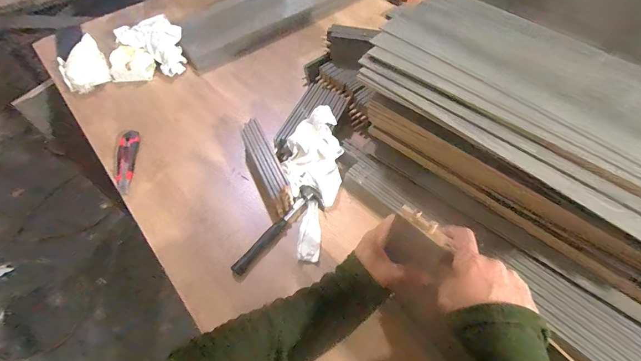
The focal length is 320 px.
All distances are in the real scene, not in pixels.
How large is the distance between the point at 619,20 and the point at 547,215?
0.560 meters

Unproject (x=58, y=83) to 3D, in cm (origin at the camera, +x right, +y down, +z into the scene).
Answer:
(-70.2, -25.9, 83.9)

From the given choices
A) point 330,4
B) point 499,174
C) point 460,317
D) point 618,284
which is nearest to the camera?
point 460,317

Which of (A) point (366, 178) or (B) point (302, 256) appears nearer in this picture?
(B) point (302, 256)

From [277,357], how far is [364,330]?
0.182 m

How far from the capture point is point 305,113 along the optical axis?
28.98 inches

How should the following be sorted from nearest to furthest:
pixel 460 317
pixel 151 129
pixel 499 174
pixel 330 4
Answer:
1. pixel 460 317
2. pixel 499 174
3. pixel 151 129
4. pixel 330 4

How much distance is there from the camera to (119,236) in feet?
4.923

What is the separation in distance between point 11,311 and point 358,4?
1.861m

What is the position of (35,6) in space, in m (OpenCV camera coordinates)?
(-1.435, -0.877, 1.575)

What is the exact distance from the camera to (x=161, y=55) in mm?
874

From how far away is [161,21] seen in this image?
2.904 feet

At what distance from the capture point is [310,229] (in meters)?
0.637

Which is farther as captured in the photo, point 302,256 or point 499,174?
point 499,174

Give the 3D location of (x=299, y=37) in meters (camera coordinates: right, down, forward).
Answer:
(-0.065, -0.445, 0.990)

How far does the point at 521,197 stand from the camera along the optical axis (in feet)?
2.114

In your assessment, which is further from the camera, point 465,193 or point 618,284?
point 465,193

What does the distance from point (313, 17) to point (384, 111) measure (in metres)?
0.555

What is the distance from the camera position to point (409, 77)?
2.076 ft

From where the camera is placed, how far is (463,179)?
69.6 cm

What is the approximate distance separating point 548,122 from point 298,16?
777 millimetres

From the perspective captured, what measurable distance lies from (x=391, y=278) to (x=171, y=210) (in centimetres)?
49.3

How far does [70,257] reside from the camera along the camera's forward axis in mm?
1458
